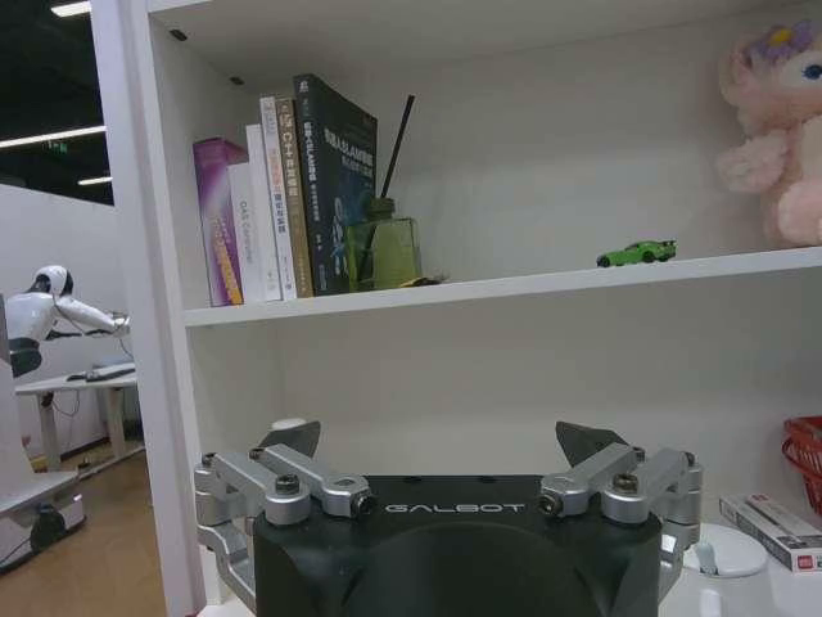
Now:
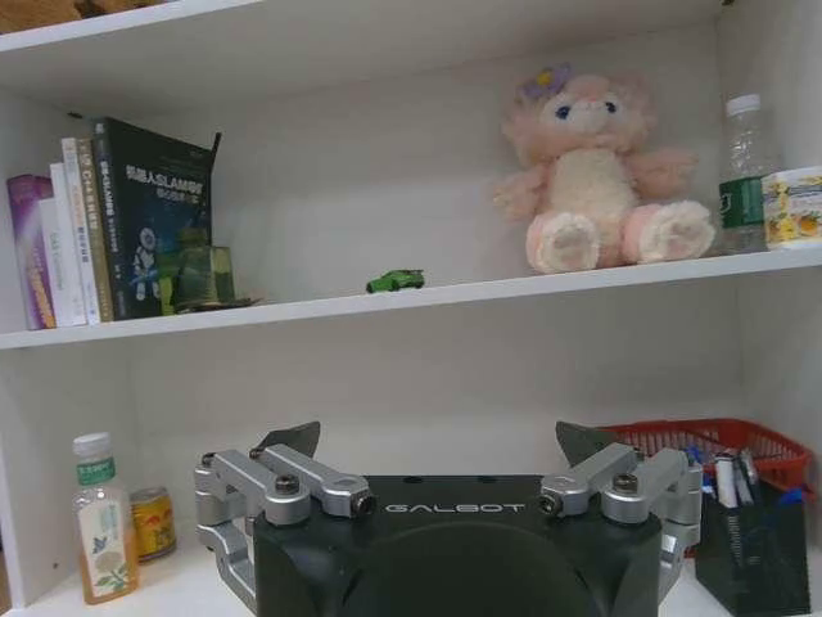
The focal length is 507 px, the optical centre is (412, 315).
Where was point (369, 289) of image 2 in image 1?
[602, 263]
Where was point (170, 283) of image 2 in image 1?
[354, 258]
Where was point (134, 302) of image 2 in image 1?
[333, 276]
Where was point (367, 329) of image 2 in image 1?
[547, 311]
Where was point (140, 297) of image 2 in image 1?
[337, 271]
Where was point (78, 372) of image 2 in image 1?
[245, 354]
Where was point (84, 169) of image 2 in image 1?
[284, 130]
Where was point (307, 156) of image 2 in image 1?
[484, 126]
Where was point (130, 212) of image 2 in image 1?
[327, 179]
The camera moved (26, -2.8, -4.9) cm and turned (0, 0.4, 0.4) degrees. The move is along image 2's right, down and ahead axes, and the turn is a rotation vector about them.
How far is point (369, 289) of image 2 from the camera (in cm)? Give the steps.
Match in image 1: (602, 263)
Lens distortion: small
Without the rotation = (602, 263) rotated by (0, -0.4, -0.4) degrees = (598, 262)
Disparity in x = 598 - 369 = 229 px
Pixels from centre = 598 - 412 = 186 px
Depth = (focal length * move right - pixels from centre * move ahead) / disparity = (507 * 26 - 186 * (-4.9)) / 229 = (13182 - (-911.4)) / 229 = 14093.4 / 229 = 61.5 cm
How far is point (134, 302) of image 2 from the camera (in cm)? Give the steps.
Match in image 1: (333, 276)
Lens distortion: small
Without the rotation = (333, 276) rotated by (0, -0.4, -0.4) degrees = (329, 277)
Disparity in x = 329 - 134 = 195 px
Pixels from centre = 329 - 412 = -83 px
Depth = (focal length * move right - pixels from centre * move ahead) / disparity = (507 * 26 - (-83) * (-4.9)) / 195 = (13182 - 406.7) / 195 = 12775.3 / 195 = 65.5 cm
